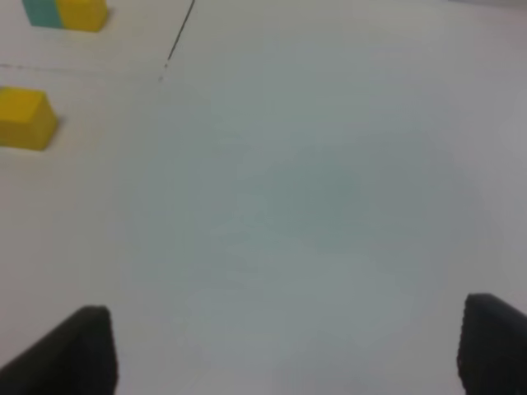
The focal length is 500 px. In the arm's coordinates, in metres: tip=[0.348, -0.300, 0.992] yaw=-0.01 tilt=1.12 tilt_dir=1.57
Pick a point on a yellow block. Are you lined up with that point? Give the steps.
Yellow block: at (28, 119)
Where the gripper would land if lowered straight down: below the picture
Error right in the picture ≈ -0.195 m
Error up in the picture ≈ 0.279 m
Picture right, in the arm's axes = (cos(yaw), sin(yaw)) = (cos(-0.01), sin(-0.01)) = (1.000, -0.010)
Picture up, in the arm's axes = (-sin(yaw), cos(yaw)) = (0.010, 1.000)
Move = error right × picture right + error up × picture up = -0.195 × (1.000, -0.010) + 0.279 × (0.010, 1.000) = (-0.192, 0.281) m
New position = tip + move = (0.348, -0.300) + (-0.192, 0.281) = (0.156, -0.019) m
Distance to move = √((-0.192)² + 0.281²) = 0.340 m
Lined up (within 0.02 m)? 0.340 ≥ 0.02, so no
